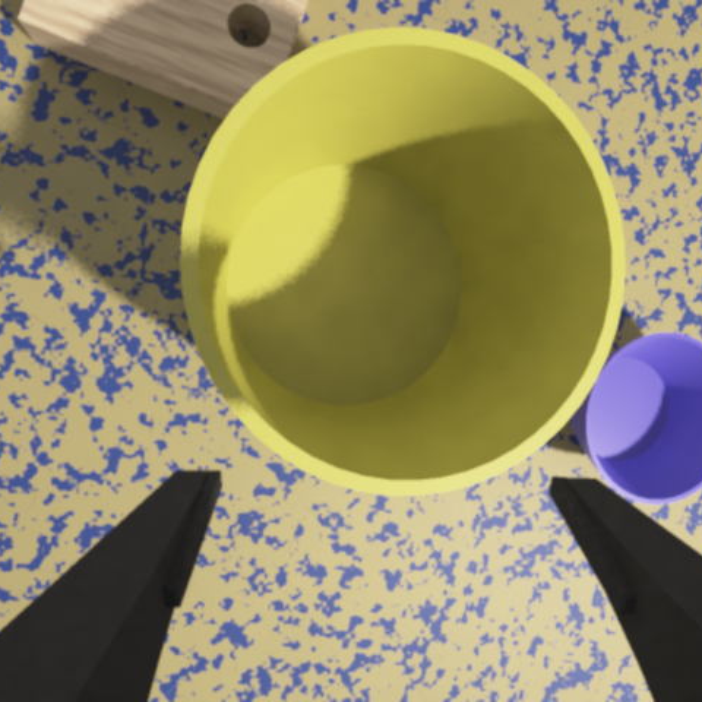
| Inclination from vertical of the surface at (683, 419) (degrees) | 23 |
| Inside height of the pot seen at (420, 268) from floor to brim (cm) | 8.7 |
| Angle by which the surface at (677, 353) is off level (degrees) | 68 |
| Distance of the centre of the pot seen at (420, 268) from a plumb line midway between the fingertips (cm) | 4.8 |
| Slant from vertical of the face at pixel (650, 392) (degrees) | 90 |
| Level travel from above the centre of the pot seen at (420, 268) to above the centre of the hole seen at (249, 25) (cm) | 9.7 |
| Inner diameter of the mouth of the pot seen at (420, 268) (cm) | 10.6 |
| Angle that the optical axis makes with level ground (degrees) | 78 |
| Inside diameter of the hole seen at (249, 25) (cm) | 1.5 |
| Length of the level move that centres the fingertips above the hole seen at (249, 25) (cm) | 13.7 |
